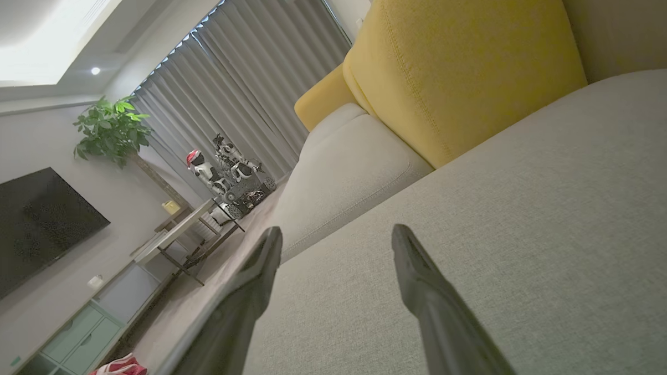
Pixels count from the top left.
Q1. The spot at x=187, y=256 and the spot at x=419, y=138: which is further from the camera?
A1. the spot at x=187, y=256

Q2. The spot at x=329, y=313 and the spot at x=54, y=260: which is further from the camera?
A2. the spot at x=54, y=260

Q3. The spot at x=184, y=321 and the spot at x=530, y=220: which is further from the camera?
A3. the spot at x=184, y=321

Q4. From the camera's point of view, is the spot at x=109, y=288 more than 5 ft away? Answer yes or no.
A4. yes

